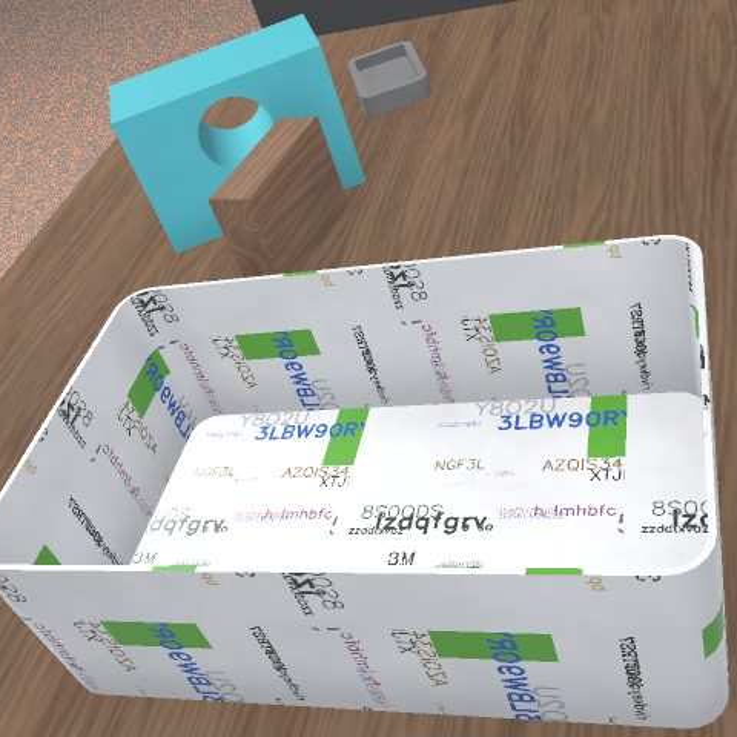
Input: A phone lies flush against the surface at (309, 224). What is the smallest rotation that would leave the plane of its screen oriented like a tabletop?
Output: 90°
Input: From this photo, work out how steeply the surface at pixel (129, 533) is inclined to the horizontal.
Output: 90°
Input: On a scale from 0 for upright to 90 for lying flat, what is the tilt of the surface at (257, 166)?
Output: 90°
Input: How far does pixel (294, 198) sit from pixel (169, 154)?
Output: 4 inches
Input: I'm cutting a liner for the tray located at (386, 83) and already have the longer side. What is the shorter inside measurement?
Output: 2 inches
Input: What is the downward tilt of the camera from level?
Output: 39°
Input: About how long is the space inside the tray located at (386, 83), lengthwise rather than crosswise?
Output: 3 inches
